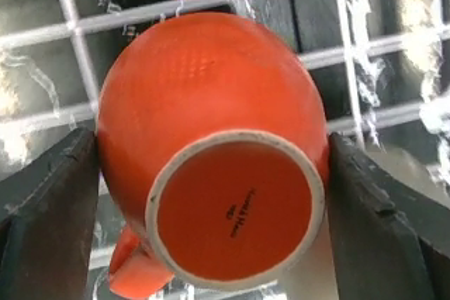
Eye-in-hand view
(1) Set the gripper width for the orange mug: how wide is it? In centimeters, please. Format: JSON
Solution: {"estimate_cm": 5.4}
